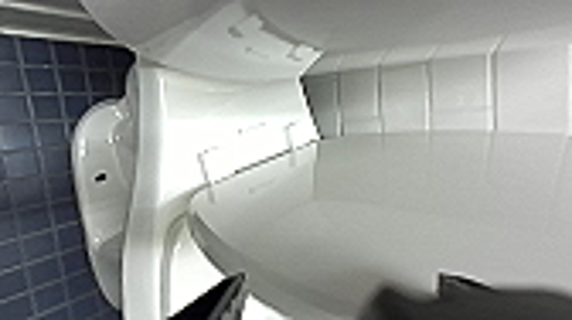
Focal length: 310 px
Is the gap between the camera and the point at x=73, y=280 smaller than 900 millimetres?
yes

What depth does the camera see the point at x=188, y=188 at?
329 millimetres, roughly.

How far away from the viewer does the point at x=90, y=28 sit?
Its depth is about 639 millimetres.

Estimate the distance from the camera to the point at x=66, y=22.
It's about 609 millimetres away.

The point at x=120, y=90 closer than 1600 millimetres to the lens?
yes

Depth to the point at x=76, y=192, please.
It's 614 millimetres away.

i need the depth for the point at x=76, y=284
Close to 613 millimetres.

Based on this photo, what's the distance between the point at x=90, y=28 and the point at x=66, y=22?
That's roughly 42 millimetres.

